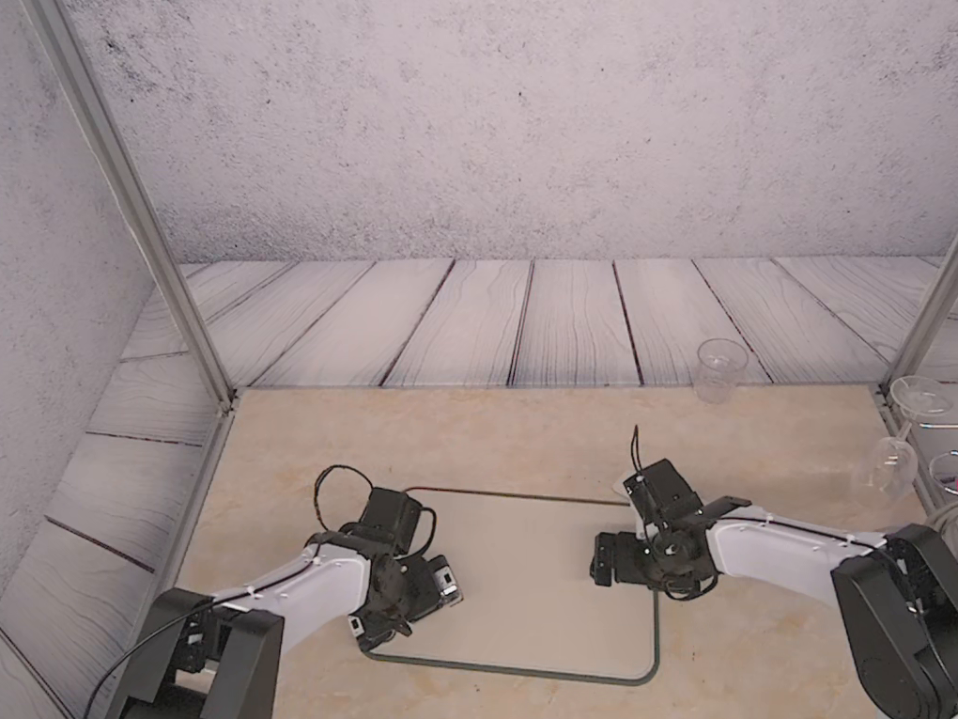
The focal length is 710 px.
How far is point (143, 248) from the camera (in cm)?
102.7
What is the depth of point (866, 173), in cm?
97.7
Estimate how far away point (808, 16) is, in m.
0.836
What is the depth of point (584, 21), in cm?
83.8
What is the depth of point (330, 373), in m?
1.249
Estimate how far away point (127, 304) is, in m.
0.992
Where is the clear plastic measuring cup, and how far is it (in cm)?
(721, 360), 122.1 cm
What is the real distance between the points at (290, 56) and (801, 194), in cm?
70.2
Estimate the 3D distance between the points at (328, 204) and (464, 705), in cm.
71.0
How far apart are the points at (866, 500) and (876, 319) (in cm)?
39.2
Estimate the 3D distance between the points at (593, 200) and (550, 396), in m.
0.352
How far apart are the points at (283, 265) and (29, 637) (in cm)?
60.1
